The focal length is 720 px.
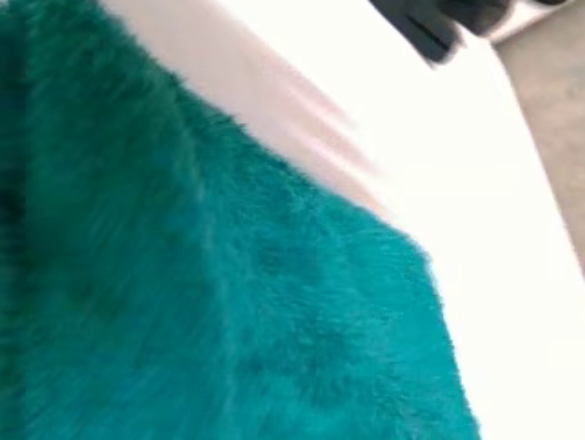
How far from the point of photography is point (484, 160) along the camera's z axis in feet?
1.966

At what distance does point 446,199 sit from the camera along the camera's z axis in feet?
1.562

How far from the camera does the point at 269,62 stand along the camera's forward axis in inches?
13.47

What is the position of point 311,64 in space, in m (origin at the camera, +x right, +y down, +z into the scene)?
(0.010, -0.084, 0.384)

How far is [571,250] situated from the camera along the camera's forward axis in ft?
2.432

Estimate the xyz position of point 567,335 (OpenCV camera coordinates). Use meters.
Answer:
(0.214, 0.089, 0.580)

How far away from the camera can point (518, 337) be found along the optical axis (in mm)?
478

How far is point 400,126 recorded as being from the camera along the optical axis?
46.2 cm

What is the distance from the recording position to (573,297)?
0.655 m

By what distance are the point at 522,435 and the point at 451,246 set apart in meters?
0.113

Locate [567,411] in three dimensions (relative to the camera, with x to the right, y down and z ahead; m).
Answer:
(0.182, 0.126, 0.497)

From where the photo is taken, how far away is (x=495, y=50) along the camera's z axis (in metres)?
0.891

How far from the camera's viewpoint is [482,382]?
0.395 meters
